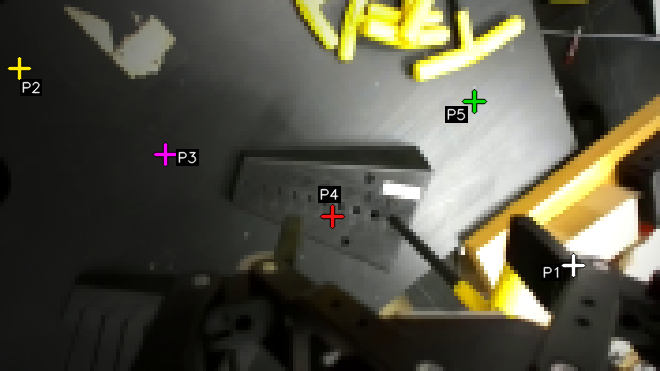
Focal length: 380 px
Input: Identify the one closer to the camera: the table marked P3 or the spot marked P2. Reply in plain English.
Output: Looking at the table marked P3 and the spot marked P2, what sits nearer the lens is the spot marked P2.
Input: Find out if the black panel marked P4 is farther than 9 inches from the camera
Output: yep
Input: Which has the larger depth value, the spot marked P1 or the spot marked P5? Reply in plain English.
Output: Of the spot marked P1 and the spot marked P5, the more remote from the camera is the spot marked P5.
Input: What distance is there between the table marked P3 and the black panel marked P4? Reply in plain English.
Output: The 3D distance between the table marked P3 and the black panel marked P4 comes to 6.8 inches.
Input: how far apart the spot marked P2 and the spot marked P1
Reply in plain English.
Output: A straight line from the spot marked P2 to the spot marked P1 would be 14.7 inches long.
